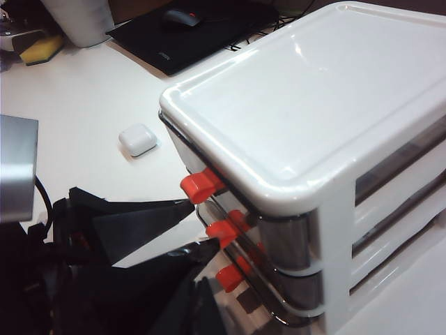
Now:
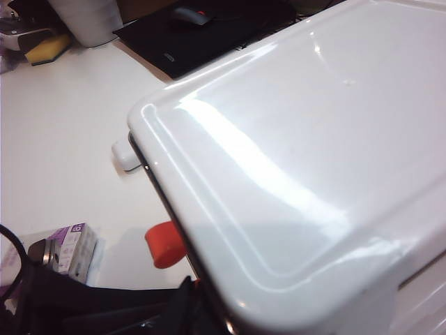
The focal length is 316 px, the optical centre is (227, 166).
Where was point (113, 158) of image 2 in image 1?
[120, 146]
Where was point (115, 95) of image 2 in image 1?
[114, 92]
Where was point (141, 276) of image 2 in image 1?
[157, 240]
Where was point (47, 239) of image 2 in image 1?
hidden
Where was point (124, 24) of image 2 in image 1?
[117, 25]
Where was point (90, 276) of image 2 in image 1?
hidden
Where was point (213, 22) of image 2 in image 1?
[203, 23]
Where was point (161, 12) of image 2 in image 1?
[151, 13]
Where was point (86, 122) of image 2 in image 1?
[90, 116]
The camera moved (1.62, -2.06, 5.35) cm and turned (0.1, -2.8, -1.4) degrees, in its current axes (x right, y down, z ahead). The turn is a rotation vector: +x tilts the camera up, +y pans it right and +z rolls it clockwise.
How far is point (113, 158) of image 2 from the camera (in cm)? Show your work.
In image 1: (120, 146)
Lens distortion: small
Without the rotation = (120, 146) rotated by (-0.1, 2.8, 1.4) degrees = (137, 144)
Parallax in x = 137 - 113 = 24 px
Pixels from centre = 137 - 227 = -90 px
Depth = (focal length * move right - pixels from centre * move ahead) / parallax = (316 * 1.62 - (-90) * 5.35) / 24 = (511.92 - (-481.5)) / 24 = 993.42 / 24 = 41.4 cm
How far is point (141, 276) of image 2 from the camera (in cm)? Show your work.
In image 1: (157, 240)
Lens distortion: small
Without the rotation = (157, 240) rotated by (-0.1, 2.8, 1.4) degrees = (171, 238)
Parallax in y = 238 - 276 = -38 px
Pixels from centre = 238 - 166 = 72 px
Depth = (focal length * move down - pixels from centre * move ahead) / parallax = (316 * (-2.06) - 72 * 5.35) / (-38) = (-650.96 - 385.2) / (-38) = -1036.16 / (-38) = 27.3 cm
